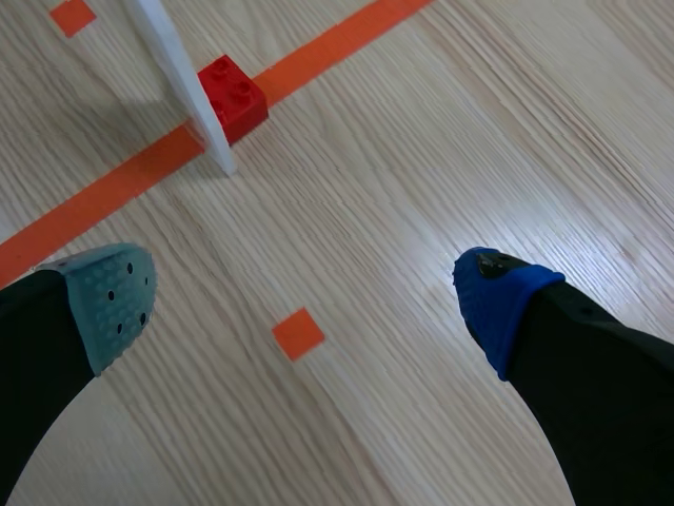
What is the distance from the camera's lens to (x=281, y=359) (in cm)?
20.1

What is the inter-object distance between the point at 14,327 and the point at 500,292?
0.103 m

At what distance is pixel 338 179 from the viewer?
8.56 inches

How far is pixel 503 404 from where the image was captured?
199mm

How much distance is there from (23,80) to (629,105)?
13.27 inches

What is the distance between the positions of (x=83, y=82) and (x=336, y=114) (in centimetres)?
14.1

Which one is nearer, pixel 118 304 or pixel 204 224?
pixel 118 304

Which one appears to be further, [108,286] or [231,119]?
[231,119]

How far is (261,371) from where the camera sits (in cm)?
20.0

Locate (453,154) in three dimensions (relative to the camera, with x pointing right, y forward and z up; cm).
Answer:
(5.9, 22.1, 5.2)

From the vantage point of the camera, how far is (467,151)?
22.1 cm

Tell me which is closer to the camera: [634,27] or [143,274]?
[143,274]

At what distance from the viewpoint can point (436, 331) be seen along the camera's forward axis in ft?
0.671

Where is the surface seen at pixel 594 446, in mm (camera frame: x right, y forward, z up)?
(45, 73, -35)

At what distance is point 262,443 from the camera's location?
0.637 feet

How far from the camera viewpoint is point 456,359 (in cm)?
20.2

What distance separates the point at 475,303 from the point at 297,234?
122mm

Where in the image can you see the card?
[185,84]
